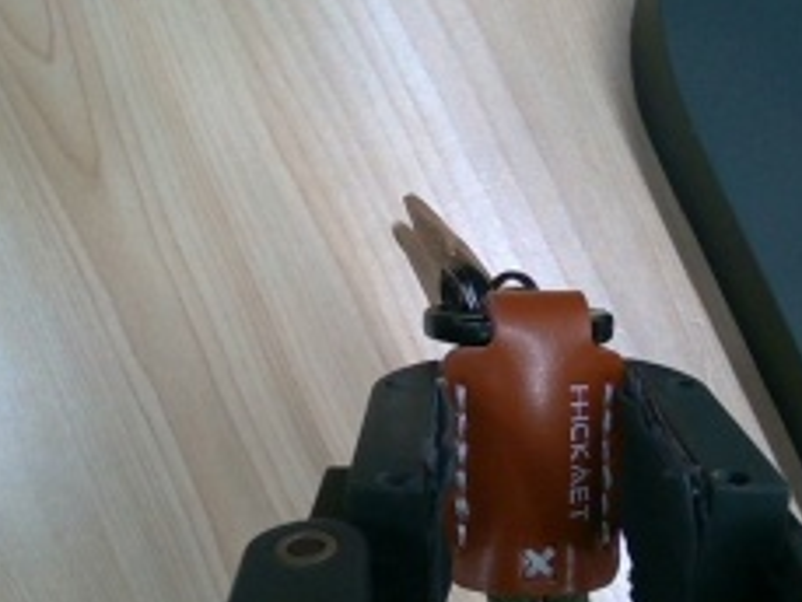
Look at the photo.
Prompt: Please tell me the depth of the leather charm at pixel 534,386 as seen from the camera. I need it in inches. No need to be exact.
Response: about 3 in

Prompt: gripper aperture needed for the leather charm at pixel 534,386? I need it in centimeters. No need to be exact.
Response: about 2 cm

